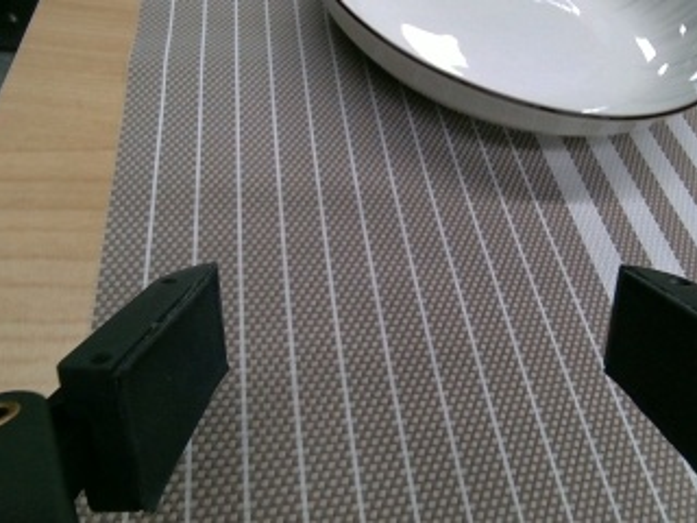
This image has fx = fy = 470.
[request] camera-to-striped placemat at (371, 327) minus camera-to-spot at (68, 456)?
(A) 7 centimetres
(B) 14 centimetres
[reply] A
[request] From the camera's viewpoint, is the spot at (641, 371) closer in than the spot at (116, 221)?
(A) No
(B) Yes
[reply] B
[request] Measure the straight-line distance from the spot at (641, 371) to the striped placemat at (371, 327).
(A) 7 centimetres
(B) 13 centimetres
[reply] A
